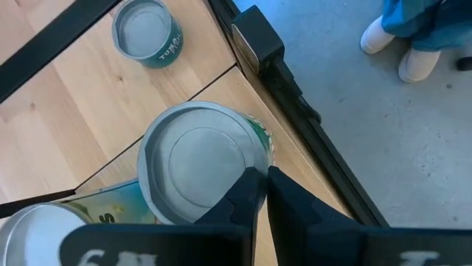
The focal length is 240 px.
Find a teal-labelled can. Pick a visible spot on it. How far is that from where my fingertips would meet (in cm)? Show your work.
Where the fingertips would meet: at (260, 177), depth: about 11.0 cm
Teal-labelled can: at (147, 31), depth: about 24.3 cm
Forward = object depth - fingertip depth = 24.3 - 11.0 = 13.3 cm
Right of the fingertips: about -10.4 cm
Down from the fingertips: about -12.6 cm
Distance = sqrt(forward^2 + right^2 + down^2) = sqrt(13.3^2 + (-10.4)^2 + (-12.6)^2) = 21.1 cm
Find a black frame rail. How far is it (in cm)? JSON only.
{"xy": [305, 121], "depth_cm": 24.2}
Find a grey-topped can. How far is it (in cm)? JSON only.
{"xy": [200, 161], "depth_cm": 11.6}
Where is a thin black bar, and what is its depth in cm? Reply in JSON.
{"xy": [55, 44], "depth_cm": 8.2}
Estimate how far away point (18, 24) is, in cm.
30.1
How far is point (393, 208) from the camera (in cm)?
101.1
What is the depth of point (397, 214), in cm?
100.8
